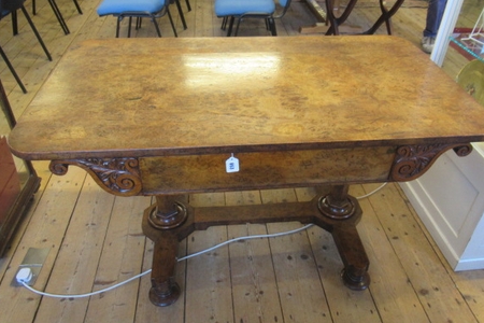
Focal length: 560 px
The camera depth at the burr oak table top is 1.50 metres.
Based on the photo, the length of the burr oak table top is estimated at 1.20 metres.
The object referred to as the table drawer front is roughly 0.66 metres long.
Measured from the camera, the closer of the table drawer front and the scrolled table foot near <164, 293> is the table drawer front.
Measured in 3D, the distance from the scrolled table foot near <164, 293> to the burr oak table top near <242, 100> is 0.71 metres.
